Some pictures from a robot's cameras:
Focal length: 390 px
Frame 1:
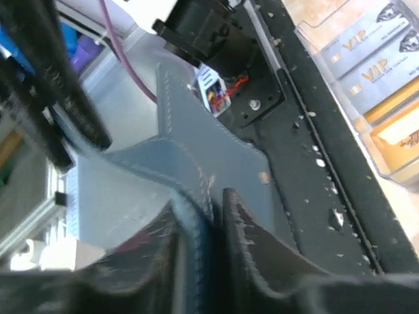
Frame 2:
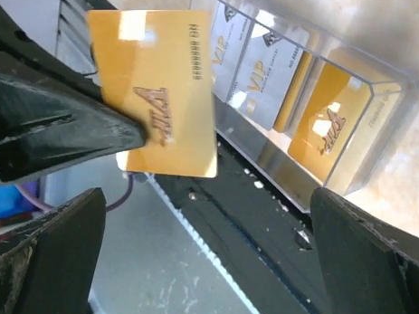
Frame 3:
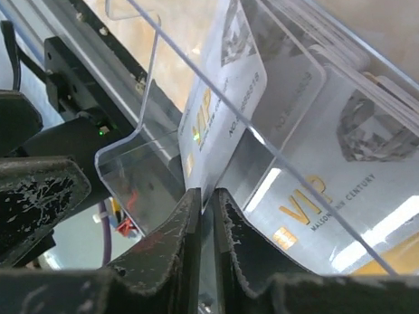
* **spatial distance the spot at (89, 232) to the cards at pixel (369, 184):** 38.9cm
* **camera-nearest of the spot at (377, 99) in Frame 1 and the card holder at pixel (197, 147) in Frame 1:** The card holder at pixel (197, 147) in Frame 1
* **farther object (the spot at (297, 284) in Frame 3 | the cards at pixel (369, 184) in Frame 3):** The cards at pixel (369, 184) in Frame 3
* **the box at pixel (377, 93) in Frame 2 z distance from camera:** 23.6cm
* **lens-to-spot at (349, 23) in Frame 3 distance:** 12.4cm
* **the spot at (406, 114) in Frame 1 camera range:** 33.6cm
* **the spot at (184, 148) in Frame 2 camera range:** 19.2cm
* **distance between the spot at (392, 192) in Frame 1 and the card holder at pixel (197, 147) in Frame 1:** 27.9cm
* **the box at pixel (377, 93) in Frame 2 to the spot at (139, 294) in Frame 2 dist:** 47.8cm
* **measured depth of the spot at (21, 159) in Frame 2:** 20.6cm
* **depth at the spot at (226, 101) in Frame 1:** 53.6cm
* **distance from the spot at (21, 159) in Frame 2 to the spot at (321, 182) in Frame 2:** 21.4cm
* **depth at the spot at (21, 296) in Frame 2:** 8.4cm
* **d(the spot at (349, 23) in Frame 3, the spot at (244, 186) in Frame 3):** 7.1cm
